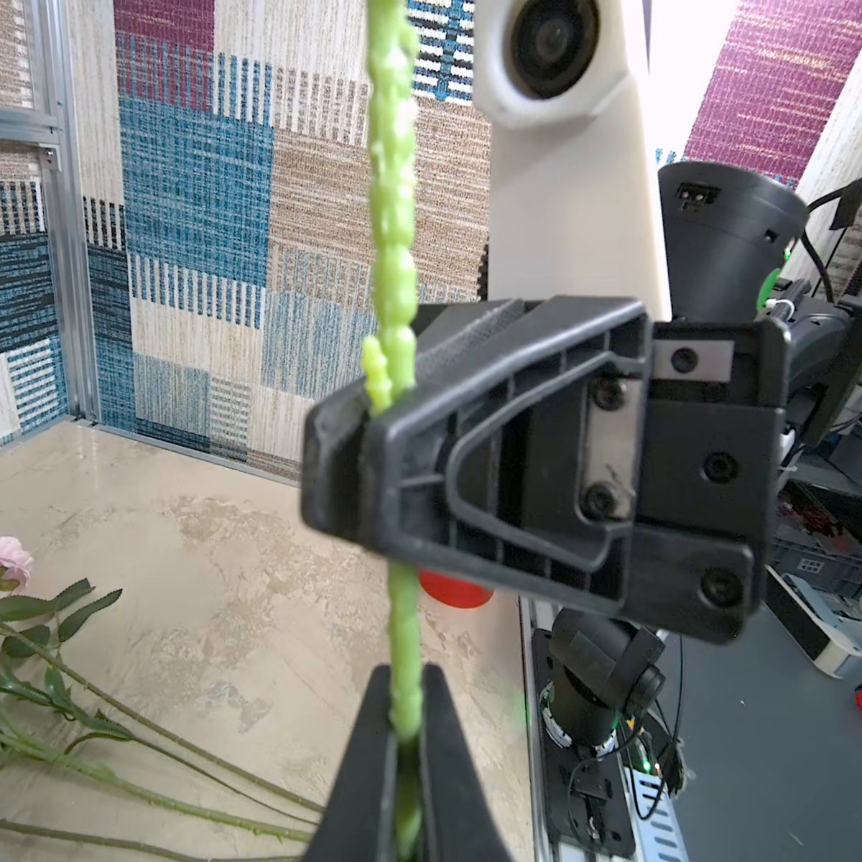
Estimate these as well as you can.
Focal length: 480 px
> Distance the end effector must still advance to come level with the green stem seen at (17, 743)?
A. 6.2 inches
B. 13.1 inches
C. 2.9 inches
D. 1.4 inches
A
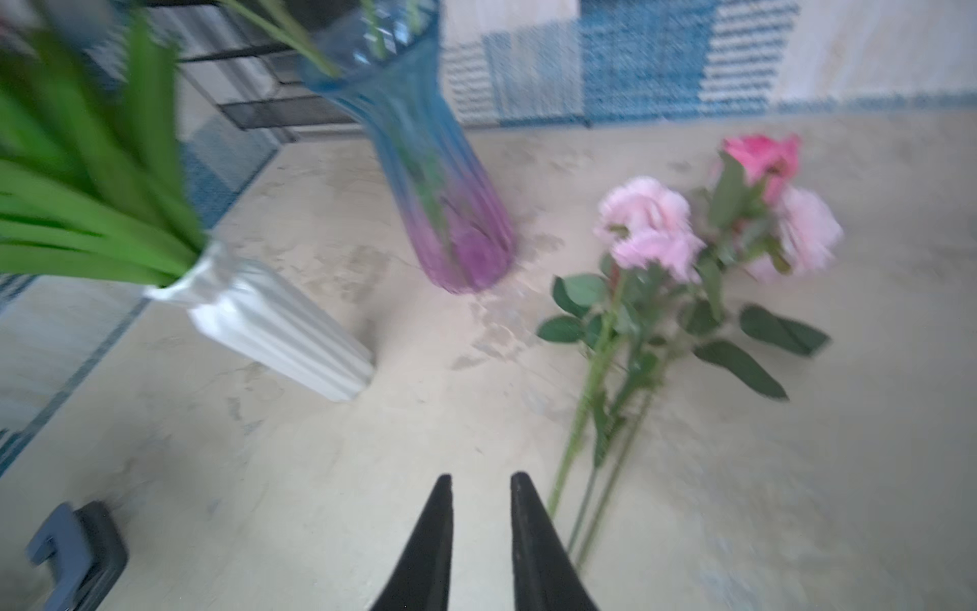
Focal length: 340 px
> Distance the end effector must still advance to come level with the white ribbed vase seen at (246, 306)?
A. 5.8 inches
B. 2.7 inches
A
